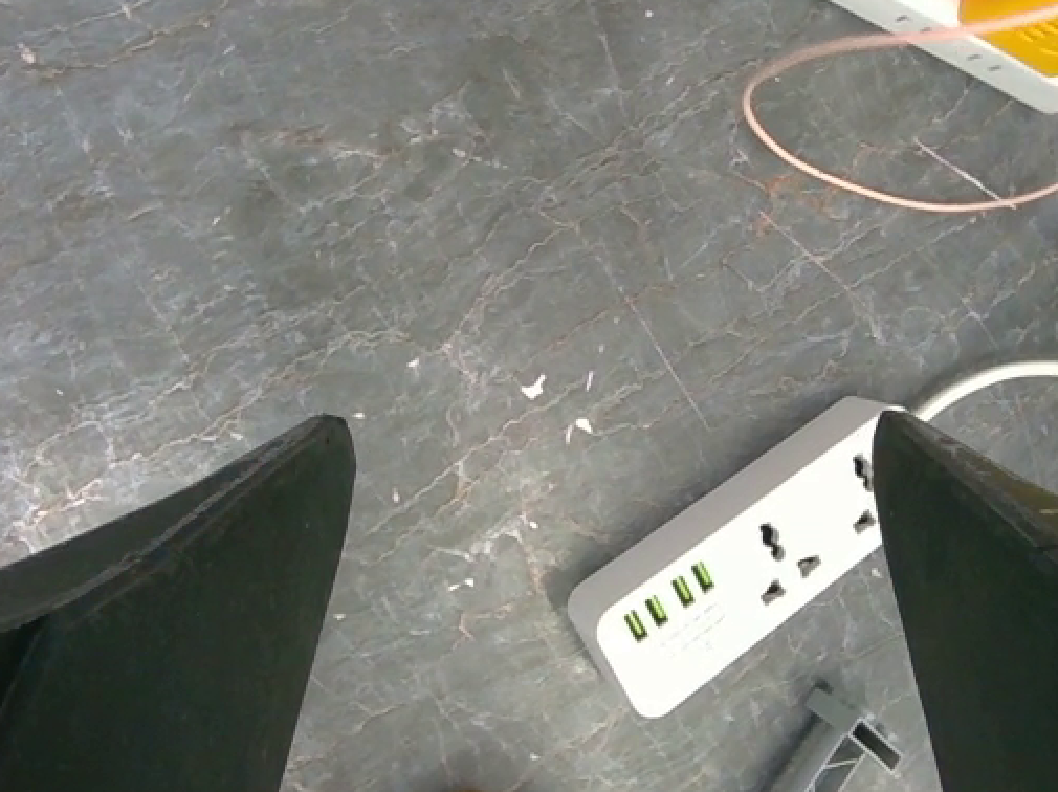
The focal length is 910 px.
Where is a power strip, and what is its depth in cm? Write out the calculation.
Location: (707, 587)
Edges: (713, 490), (797, 610)
Apparent size = √((797 − 713)² + (610 − 490)²) = 146 px
True size ≈ 5.7 cm
Depth = focal length × true size / apparent size = 910 × 5.7 / 146 = 35.5 cm
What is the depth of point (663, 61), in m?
0.364
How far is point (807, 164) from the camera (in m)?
0.391
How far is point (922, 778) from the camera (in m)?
0.420
